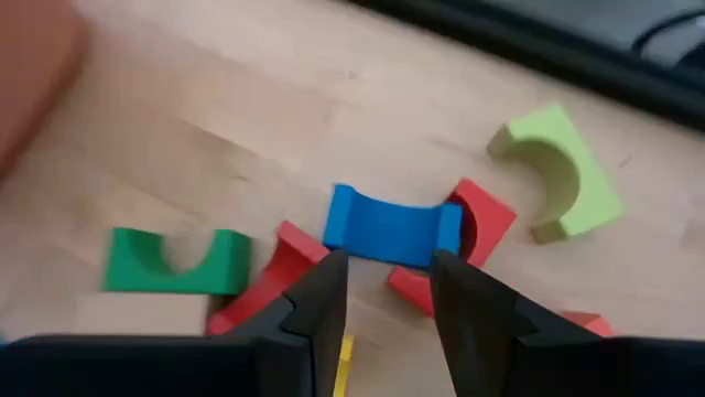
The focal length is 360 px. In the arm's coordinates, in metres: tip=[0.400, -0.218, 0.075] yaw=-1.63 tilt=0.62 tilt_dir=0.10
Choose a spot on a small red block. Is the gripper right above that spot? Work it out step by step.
Small red block: pixel (300, 251)
Spot straight below the gripper: (391, 271)
Error right in the picture ≈ -0.043 m
Error up in the picture ≈ 0.008 m
Picture right, in the arm's axes = (cos(yaw), sin(yaw)) = (cos(-1.63), sin(-1.63)) = (-0.059, -0.998)
Picture up, in the arm's axes = (-sin(yaw), cos(yaw)) = (0.998, -0.059)
Move = error right × picture right + error up × picture up = -0.043 × (-0.059, -0.998) + 0.008 × (0.998, -0.059) = (0.011, 0.042) m
New position = tip + move = (0.400, -0.218) + (0.011, 0.042) = (0.411, -0.176) m
Length of the move = √(0.011² + 0.042²) = 0.043 m
Lined up (within 0.02 m)? 0.043 ≥ 0.02, so no
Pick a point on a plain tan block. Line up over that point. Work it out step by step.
Plain tan block: pixel (114, 313)
Spot straight below the gripper: (391, 271)
Error right in the picture ≈ -0.126 m
Error up in the picture ≈ -0.020 m
Picture right, in the arm's axes = (cos(yaw), sin(yaw)) = (cos(-1.63), sin(-1.63)) = (-0.059, -0.998)
Picture up, in the arm's axes = (-sin(yaw), cos(yaw)) = (0.998, -0.059)
Move = error right × picture right + error up × picture up = -0.126 × (-0.059, -0.998) + (-0.020) × (0.998, -0.059) = (-0.013, 0.127) m
New position = tip + move = (0.400, -0.218) + (-0.013, 0.127) = (0.387, -0.091) m
Length of the move = √((-0.013)² + 0.127²) = 0.128 m
Lined up before the move (within 0.02 m)? 0.128 ≥ 0.02, so no
